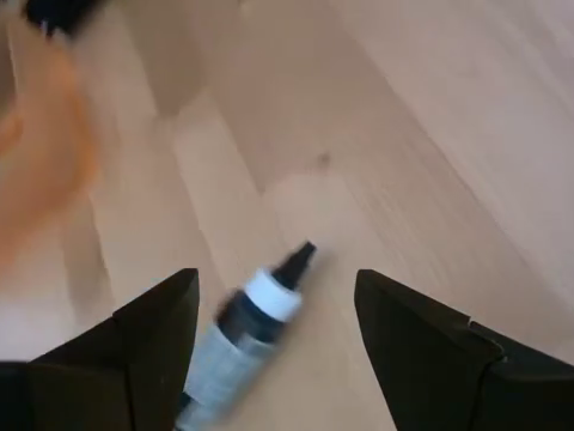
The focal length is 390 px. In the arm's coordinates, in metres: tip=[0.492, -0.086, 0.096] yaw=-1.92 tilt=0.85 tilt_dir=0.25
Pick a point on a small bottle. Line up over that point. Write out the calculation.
Small bottle: at (234, 347)
Going straight down, the gripper lands at: (372, 312)
Error right in the image ≈ -0.061 m
Error up in the image ≈ -0.016 m
Image right, in the arm's axes = (cos(yaw), sin(yaw)) = (cos(-1.92), sin(-1.92)) = (-0.342, -0.940)
Image up, in the arm's axes = (-sin(yaw), cos(yaw)) = (0.940, -0.342)
Move = error right × image right + error up × image up = -0.061 × (-0.342, -0.940) + (-0.016) × (0.940, -0.342) = (0.006, 0.063) m
Target = tip + move = (0.492, -0.086) + (0.006, 0.063) = (0.498, -0.023) m
Distance to move = √(0.006² + 0.063²) = 0.063 m
Lined up before the move (within 0.02 m)? 0.063 ≥ 0.02, so no
